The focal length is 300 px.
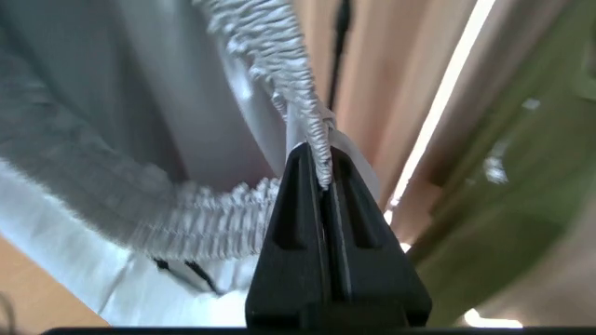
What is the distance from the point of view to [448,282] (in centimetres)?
32.0

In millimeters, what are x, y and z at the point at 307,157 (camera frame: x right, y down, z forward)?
(4, -4, 113)

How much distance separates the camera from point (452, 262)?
307 mm

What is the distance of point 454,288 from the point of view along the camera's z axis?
1.034 ft

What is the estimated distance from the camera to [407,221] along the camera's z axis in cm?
96.1

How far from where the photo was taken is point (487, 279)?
0.912 feet

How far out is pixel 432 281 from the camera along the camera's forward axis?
34.1 centimetres

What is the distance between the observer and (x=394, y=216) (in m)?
1.000

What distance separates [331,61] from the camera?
64.8cm

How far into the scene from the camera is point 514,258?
0.823 ft
